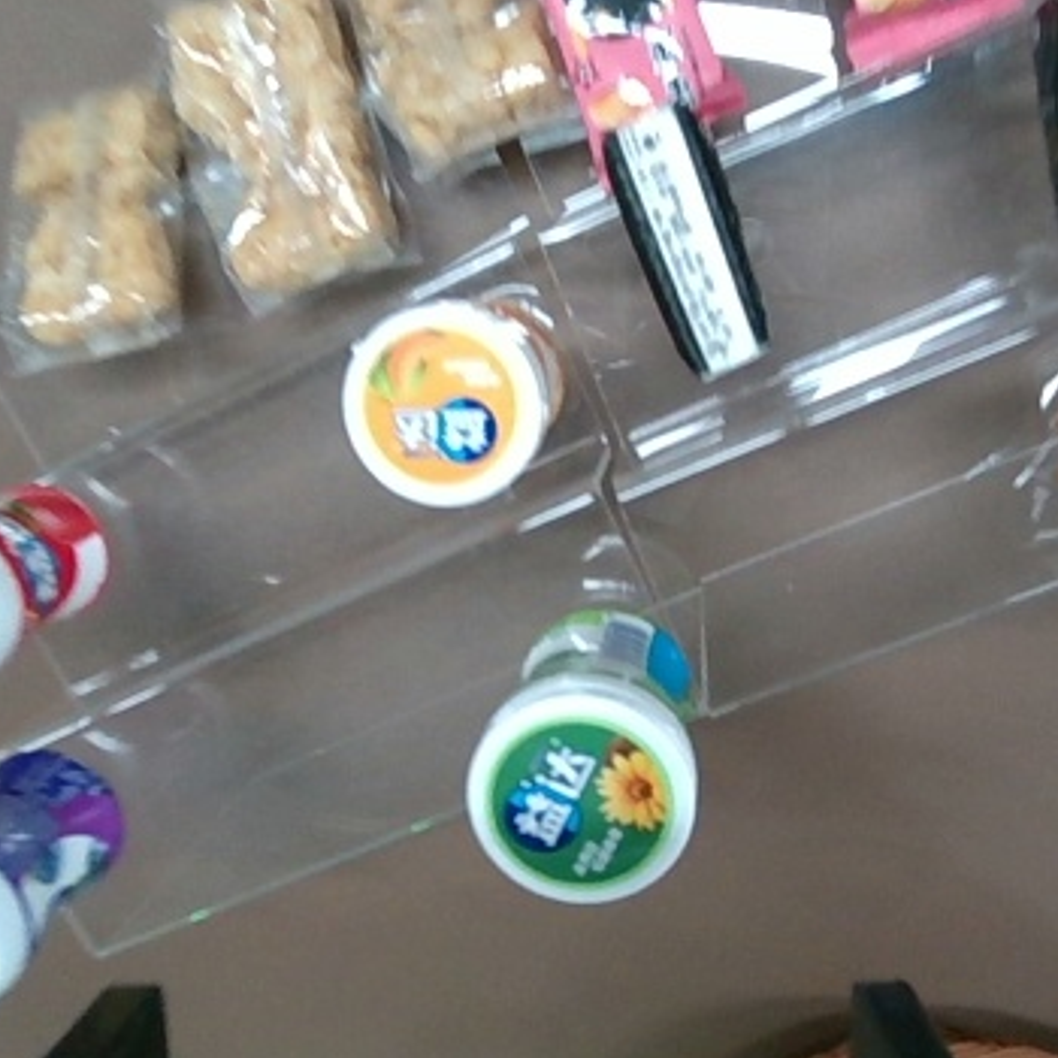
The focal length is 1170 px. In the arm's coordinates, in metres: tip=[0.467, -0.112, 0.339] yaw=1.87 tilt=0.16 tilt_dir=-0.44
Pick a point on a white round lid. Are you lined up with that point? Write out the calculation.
White round lid: at (584, 781)
Going straight down, the gripper lands at: (614, 684)
Error right in the picture ≈ -0.007 m
Error up in the picture ≈ -0.022 m
Picture right, in the arm's axes = (cos(yaw), sin(yaw)) = (cos(1.87), sin(1.87)) = (-0.295, 0.956)
Picture up, in the arm's axes = (-sin(yaw), cos(yaw)) = (-0.956, -0.295)
Move = error right · picture right + error up · picture up = -0.007 · (-0.295, 0.956) + (-0.022) · (-0.956, -0.295) = (0.023, 0.000) m
Goal = tip + move = (0.467, -0.112) + (0.023, 0.000) = (0.490, -0.112) m
Distance to move = √(0.023² + 0.000²) = 0.023 m
Lined up (within 0.02 m)? 0.023 ≥ 0.02, so no
